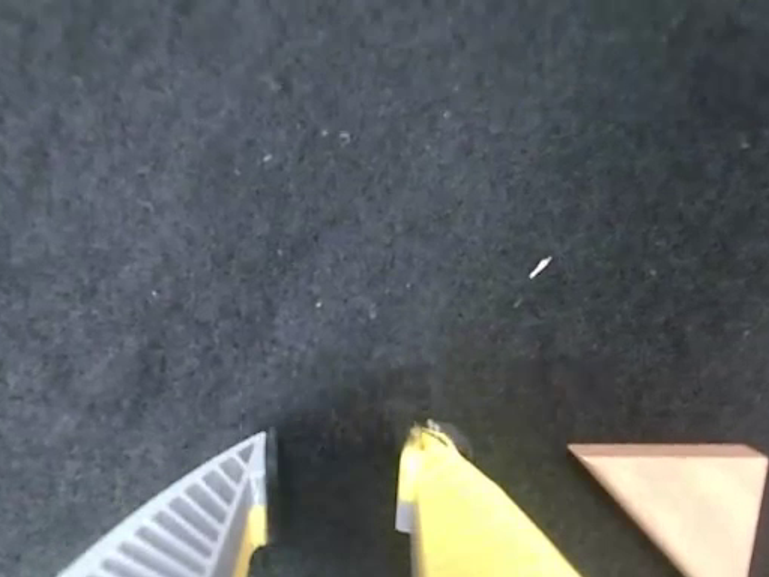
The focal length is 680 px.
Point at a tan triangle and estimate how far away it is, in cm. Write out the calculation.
Location: (687, 513)
Opposite edges: (650, 537), (748, 446)
Span in pixels = √((748 - 650)² + (537 - 446)²) = 134 px
Physical span ≈ 2.4 cm
Distance = focal length × physical span / span in pixels = 680 × 2.4 / 134 = 12.2 cm
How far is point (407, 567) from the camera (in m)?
0.129
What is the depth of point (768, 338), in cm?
12.2
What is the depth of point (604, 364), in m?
0.122
